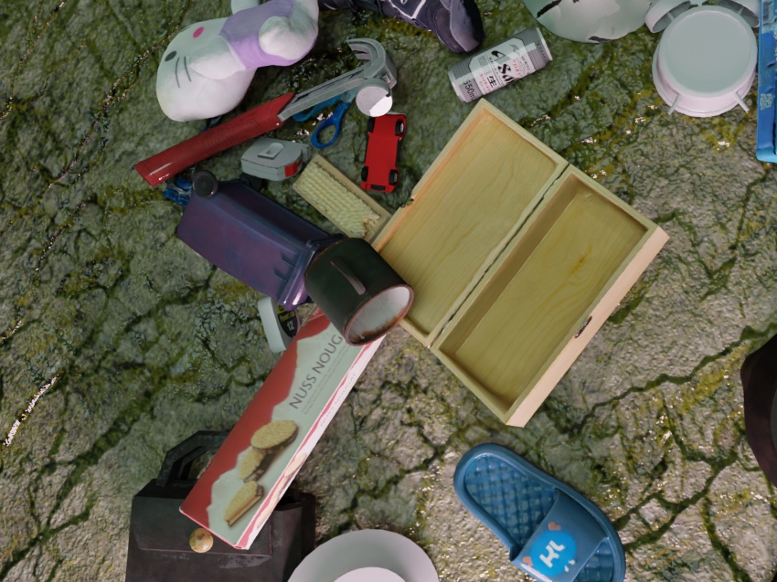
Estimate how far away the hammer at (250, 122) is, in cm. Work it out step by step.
Opposite edges: (150, 185), (385, 48)
Actual size across the line of sight ≈ 29.5 cm
Apparent size = sqrt((385 - 150)^2 + (185 - 48)^2) = 272 px
Focal length ≈ 840 px
Distance = focal length * actual size / apparent size = 840 * 29.5 / 272 = 91.1 cm
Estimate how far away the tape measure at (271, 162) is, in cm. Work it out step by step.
Opposite edges: (242, 155), (304, 164)
Actual size across the line of sight ≈ 7.0 cm
Apparent size = sqrt((304 - 242)^2 + (164 - 155)^2) = 63 px
Distance = focal length * actual size / apparent size = 840 * 7.0 / 63 = 93.3 cm
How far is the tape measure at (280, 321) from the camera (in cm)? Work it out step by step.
Opposite edges: (264, 296), (281, 352)
Actual size across the line of sight ≈ 6.5 cm
Apparent size = sqrt((281 - 264)^2 + (352 - 296)^2) = 59 px
Distance = focal length * actual size / apparent size = 840 * 6.5 / 59 = 92.5 cm
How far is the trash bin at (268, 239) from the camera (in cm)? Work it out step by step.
Opposite edges: (178, 224), (310, 300)
Actual size across the line of sight ≈ 16.5 cm
Apparent size = sqrt((310 - 178)^2 + (300 - 224)^2) = 152 px
Distance = focal length * actual size / apparent size = 840 * 16.5 / 152 = 91.2 cm
